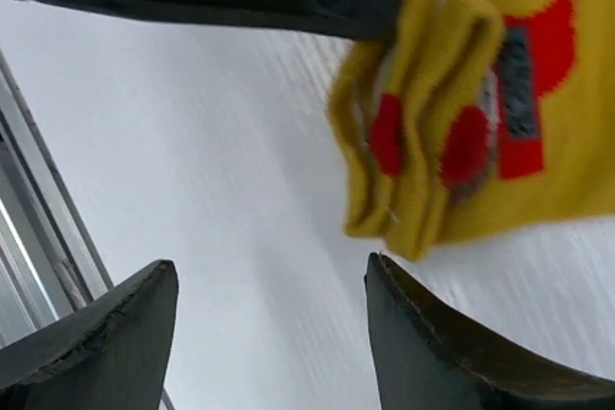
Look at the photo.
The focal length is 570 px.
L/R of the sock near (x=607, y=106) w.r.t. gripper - Right
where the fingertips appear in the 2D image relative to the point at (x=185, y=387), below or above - Above
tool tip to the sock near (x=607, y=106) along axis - 3.0cm
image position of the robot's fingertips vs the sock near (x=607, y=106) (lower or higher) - Lower
